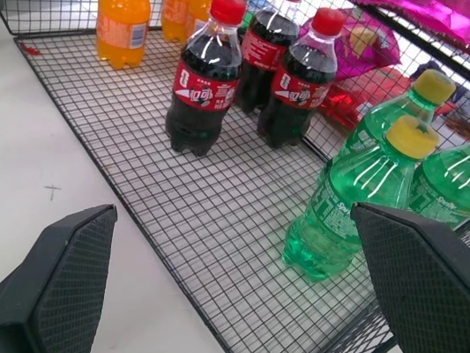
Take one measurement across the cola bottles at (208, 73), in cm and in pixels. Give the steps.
Real size ≈ 5.9 cm
Endpoints: (177, 66), (238, 81)
Size in pixels = √((238 − 177)² + (81 − 66)²) = 63 px
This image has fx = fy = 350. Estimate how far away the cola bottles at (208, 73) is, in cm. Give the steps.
Distance = focal length × real size ÷ size in pixels = 350 × 5.9 ÷ 63 = 32.8 cm
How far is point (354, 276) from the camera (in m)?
0.340
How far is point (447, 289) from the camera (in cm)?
6.4
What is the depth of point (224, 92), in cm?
32.5
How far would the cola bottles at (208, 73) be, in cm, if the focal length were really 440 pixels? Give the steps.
Distance = focal length × real size ÷ size in pixels = 440 × 5.9 ÷ 63 = 41.2 cm
